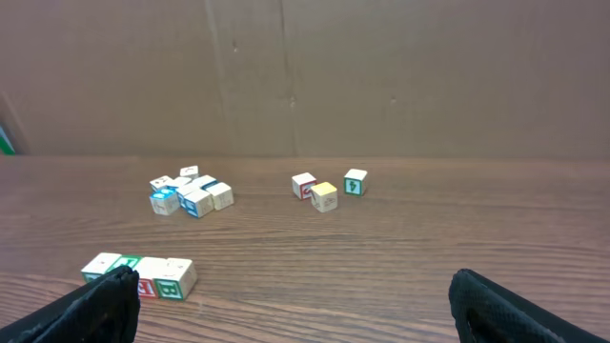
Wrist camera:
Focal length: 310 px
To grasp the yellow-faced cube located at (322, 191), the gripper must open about 36 millimeters.
